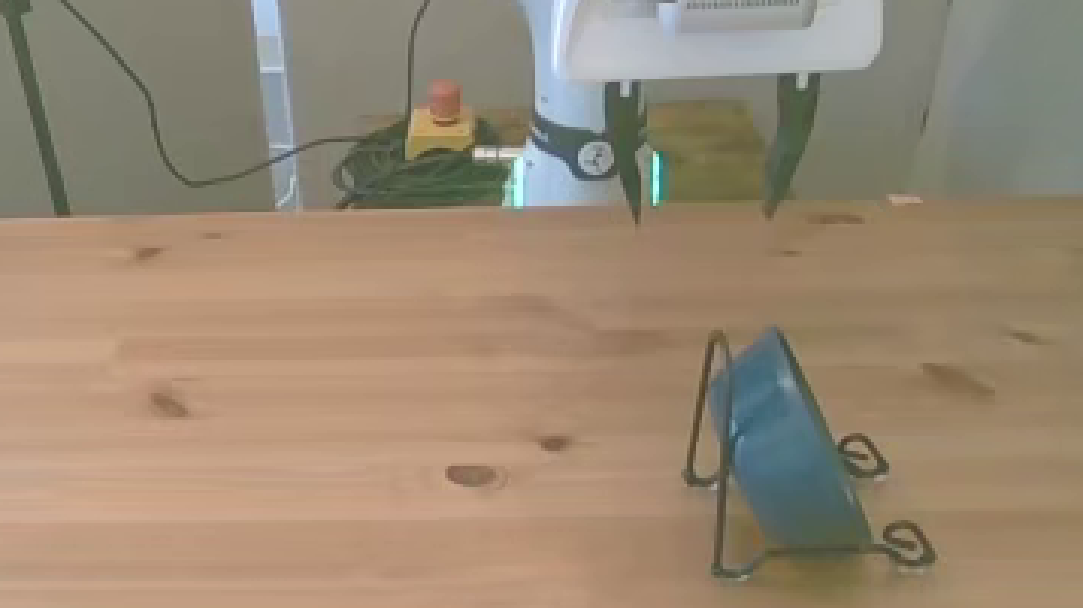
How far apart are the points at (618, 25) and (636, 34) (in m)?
0.01
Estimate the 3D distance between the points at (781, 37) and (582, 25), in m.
0.12
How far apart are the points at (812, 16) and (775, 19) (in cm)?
2.1
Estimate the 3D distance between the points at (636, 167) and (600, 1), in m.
0.11
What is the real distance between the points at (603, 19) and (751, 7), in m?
0.09
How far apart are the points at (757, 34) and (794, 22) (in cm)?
2.2
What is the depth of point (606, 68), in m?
0.72
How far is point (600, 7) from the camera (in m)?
0.70
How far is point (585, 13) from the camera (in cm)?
70.0
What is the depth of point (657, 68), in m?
0.71
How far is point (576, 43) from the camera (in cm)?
70.9
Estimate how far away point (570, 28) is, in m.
0.70
